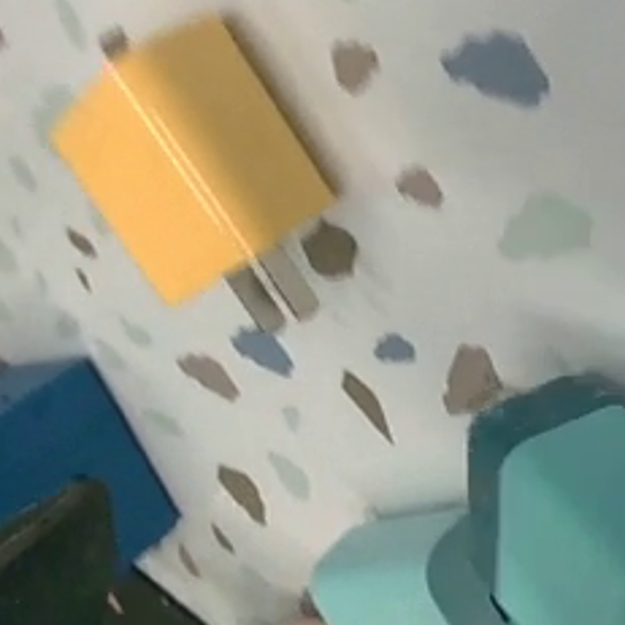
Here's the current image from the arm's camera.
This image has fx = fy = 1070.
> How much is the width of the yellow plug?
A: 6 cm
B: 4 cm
B
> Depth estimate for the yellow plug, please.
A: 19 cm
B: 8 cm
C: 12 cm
A
